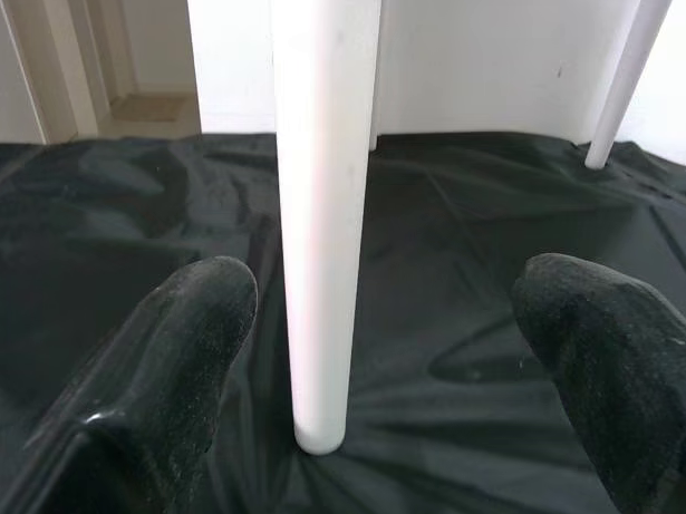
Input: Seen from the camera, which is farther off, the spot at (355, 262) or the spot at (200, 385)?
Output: The spot at (355, 262)
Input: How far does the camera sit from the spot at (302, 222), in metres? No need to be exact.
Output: 0.16 metres
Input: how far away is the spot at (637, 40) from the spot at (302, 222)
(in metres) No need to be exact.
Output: 0.57 metres
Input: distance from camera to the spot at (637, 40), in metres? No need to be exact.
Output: 0.53 metres
